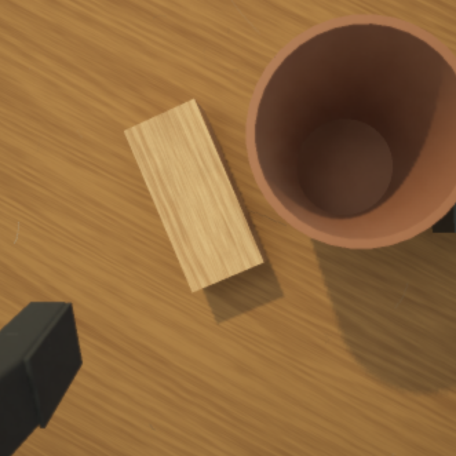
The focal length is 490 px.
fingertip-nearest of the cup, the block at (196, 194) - the block
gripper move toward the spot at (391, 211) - 4.9 cm right, 0.3 cm up and 8.3 cm forward
